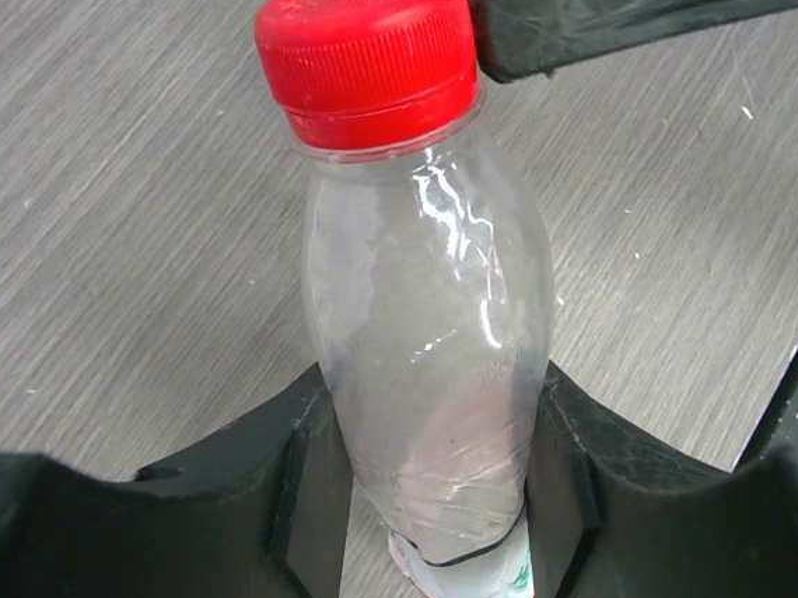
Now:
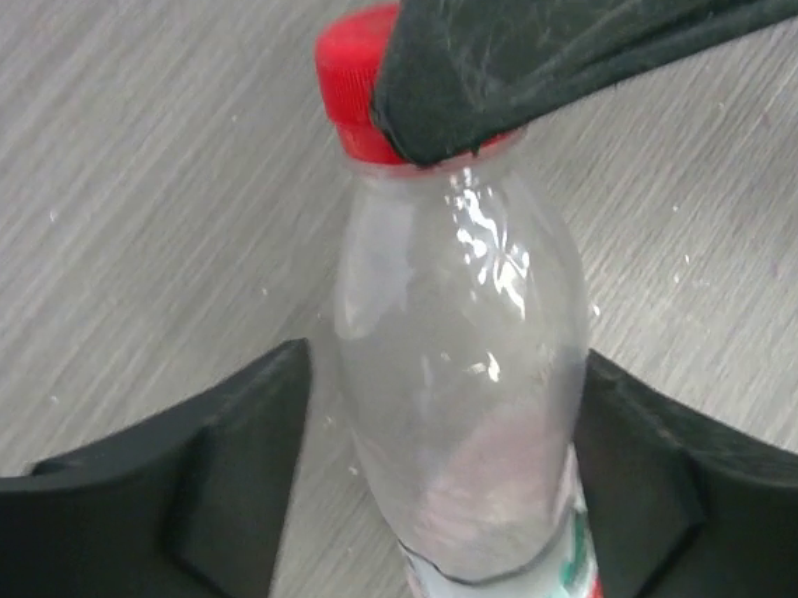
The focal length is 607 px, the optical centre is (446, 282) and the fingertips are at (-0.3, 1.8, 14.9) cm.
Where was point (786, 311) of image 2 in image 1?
[718, 302]
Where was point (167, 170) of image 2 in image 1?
[151, 160]
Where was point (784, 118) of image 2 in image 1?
[715, 134]
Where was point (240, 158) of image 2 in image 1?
[225, 152]
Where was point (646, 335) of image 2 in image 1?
[603, 324]
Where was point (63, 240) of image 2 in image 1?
[39, 227]
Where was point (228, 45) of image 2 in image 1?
[214, 40]
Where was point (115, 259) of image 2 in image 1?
[97, 248]
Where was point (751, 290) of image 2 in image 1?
[689, 284]
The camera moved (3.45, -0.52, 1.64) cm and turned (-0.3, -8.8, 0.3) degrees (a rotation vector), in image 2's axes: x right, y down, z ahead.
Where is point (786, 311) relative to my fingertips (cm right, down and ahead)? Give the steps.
Match in image 1: (718, 302)
Lens distortion: small
Corrected for the turn = (718, 302) rotated by (0.3, 8.8, -0.3) degrees = (839, 299)
Disparity in x = 839 − 786 = 53 px
Pixels from centre = 839 − 446 = 393 px
Depth = (focal length × move right − pixels from centre × move ahead) / disparity = (607 × 3.45 − 393 × 1.64) / 53 = (2094.15 − 644.52) / 53 = 1449.63 / 53 = 27.4 cm
Right of the camera ≈ 15.5 cm
Down from the camera ≈ 1.3 cm
Offset = (right, down, depth) − fingertips = (15.5, 1.3, 27.4) − (-0.3, 1.8, 14.9) = (15.8, -0.5, 12.5) cm
Between the fingers? no
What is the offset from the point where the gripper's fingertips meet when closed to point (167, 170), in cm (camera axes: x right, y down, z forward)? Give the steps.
Match in image 1: (151, 160)
Lens distortion: small
Corrected for the turn = (151, 160) rotated by (0.3, 8.8, -0.3) degrees = (258, 165)
Disparity in x = 258 − 167 = 91 px
Pixels from centre = 258 − 446 = -188 px
Depth = (focal length × move right − pixels from centre × move ahead) / disparity = (607 × 3.45 − (-188) × 1.64) / 91 = (2094.15 − (-308.32)) / 91 = 2402.47 / 91 = 26.4 cm
Right of the camera ≈ -12.3 cm
Down from the camera ≈ -4.9 cm
Offset = (right, down, depth) − fingertips = (-12.3, -4.9, 26.4) − (-0.3, 1.8, 14.9) = (-12.0, -6.7, 11.5) cm
Between the fingers? no
